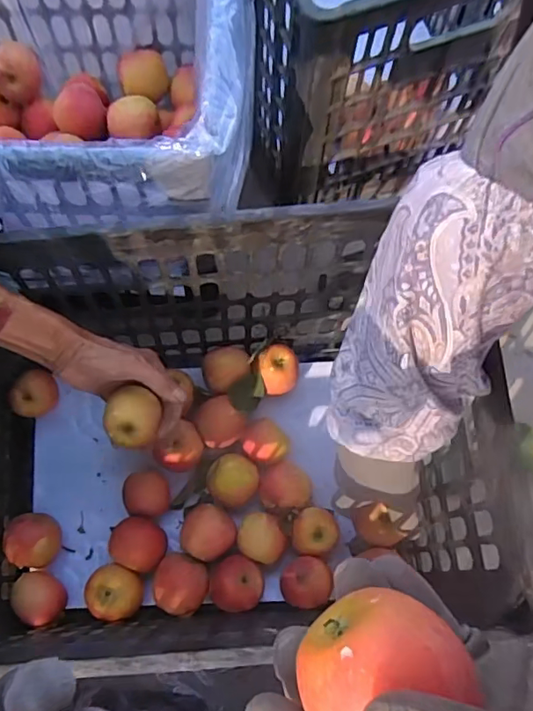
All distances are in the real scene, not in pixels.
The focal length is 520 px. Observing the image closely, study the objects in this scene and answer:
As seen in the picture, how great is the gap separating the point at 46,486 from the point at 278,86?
544 millimetres

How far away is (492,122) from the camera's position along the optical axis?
28.8cm

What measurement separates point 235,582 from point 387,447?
0.787 feet

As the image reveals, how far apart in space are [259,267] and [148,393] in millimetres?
156

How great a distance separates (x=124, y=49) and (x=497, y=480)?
70.5 cm

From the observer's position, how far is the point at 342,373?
1.396ft

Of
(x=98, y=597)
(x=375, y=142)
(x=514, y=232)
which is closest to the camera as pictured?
(x=514, y=232)

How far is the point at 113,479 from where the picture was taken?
2.020ft

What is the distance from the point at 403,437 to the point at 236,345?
0.953 ft

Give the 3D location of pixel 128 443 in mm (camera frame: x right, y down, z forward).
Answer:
(-131, 85, 476)

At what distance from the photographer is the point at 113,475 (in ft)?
2.027

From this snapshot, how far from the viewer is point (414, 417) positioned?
38.4cm

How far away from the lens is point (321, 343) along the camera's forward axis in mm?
684

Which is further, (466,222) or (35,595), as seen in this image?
(35,595)

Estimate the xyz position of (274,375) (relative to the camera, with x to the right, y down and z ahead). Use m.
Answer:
(0.008, 0.029, 0.619)

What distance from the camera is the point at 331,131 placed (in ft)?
2.166

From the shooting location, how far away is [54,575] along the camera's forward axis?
559 millimetres

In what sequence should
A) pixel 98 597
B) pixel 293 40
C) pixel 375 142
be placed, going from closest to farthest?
pixel 98 597, pixel 293 40, pixel 375 142

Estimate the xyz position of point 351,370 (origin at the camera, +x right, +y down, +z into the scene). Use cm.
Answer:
(6.5, 1.7, 41.9)

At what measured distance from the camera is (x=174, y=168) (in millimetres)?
475

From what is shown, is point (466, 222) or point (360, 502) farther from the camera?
point (360, 502)

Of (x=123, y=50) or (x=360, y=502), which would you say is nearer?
(x=360, y=502)

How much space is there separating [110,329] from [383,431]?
0.345 m
